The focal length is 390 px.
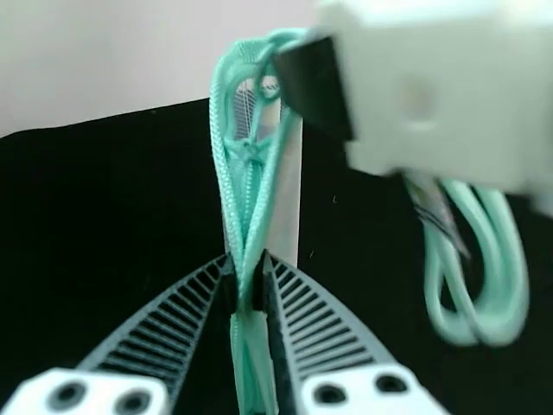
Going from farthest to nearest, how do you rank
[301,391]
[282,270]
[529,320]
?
[529,320]
[282,270]
[301,391]

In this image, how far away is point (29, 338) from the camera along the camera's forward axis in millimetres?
300

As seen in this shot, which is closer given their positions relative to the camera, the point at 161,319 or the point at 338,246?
the point at 161,319

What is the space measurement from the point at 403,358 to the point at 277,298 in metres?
0.21

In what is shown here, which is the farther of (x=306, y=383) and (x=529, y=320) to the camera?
(x=529, y=320)

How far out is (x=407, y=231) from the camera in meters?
0.33

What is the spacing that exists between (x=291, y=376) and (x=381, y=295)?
0.24m

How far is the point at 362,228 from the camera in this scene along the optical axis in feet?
1.08

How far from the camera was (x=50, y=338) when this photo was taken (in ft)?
0.98

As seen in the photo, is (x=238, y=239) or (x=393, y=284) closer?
(x=238, y=239)

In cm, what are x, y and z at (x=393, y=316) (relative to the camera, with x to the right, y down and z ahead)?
(8.9, 7.9, 29.6)

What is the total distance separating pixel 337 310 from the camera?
0.10 meters

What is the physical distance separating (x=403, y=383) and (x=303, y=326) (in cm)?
2.7

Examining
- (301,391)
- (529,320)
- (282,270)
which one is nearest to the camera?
(301,391)

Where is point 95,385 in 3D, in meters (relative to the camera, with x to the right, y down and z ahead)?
(-0.034, 0.032, 0.073)

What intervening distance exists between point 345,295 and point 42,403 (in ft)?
0.84

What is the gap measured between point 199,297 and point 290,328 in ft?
0.10

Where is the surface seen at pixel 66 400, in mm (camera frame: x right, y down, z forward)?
(-38, 34, 71)

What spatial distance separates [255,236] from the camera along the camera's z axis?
0.464 ft

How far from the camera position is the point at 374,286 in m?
0.31

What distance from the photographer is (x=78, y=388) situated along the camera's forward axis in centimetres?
7.3

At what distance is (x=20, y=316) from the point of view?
308 millimetres
